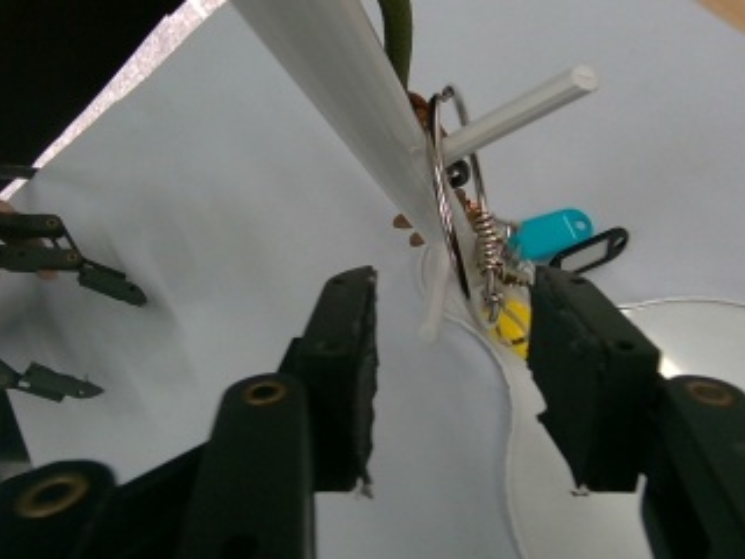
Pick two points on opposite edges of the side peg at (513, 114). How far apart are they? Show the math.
Real size ≈ 4.4 cm
Edges: (444, 150), (595, 73)
Size in the image = √((595 - 444)² + (150 - 73)²) = 169 px
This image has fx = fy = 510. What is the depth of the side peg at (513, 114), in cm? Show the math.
Distance = focal length × real size / size in the image = 510 × 4.4 / 169 = 13.3 cm
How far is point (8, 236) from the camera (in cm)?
28.0
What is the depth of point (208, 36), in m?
0.387
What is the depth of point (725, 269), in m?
0.244
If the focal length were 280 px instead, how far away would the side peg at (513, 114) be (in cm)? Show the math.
Distance = focal length × real size / size in the image = 280 × 4.4 / 169 = 7.3 cm
